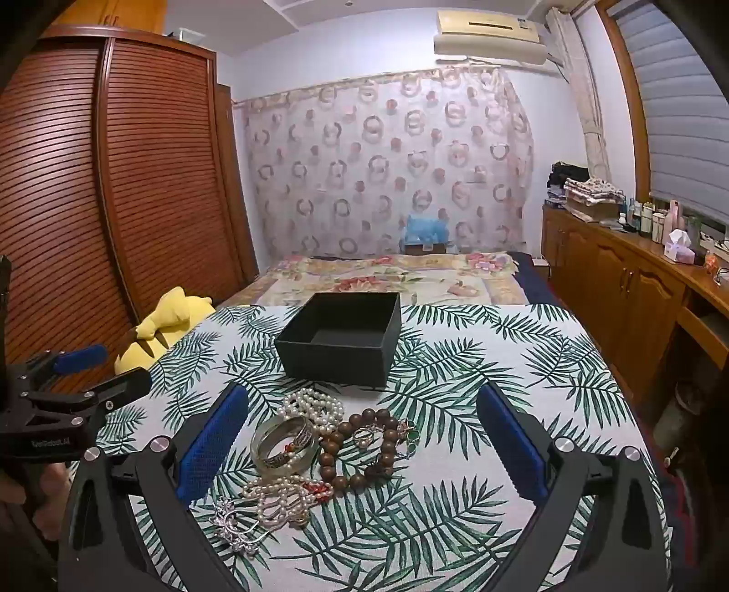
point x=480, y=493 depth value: 0.174 m
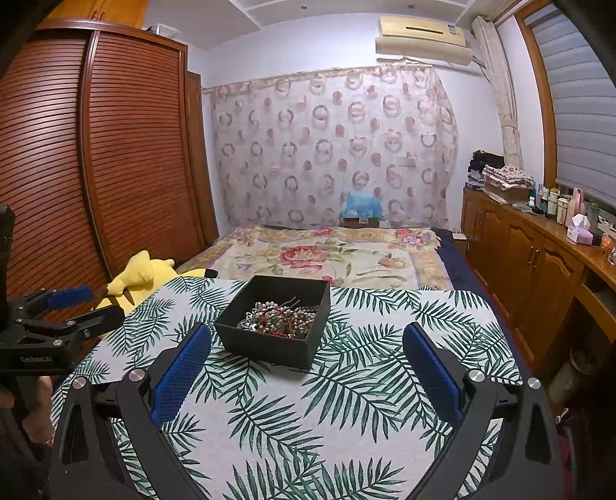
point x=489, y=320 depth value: 0.289 m
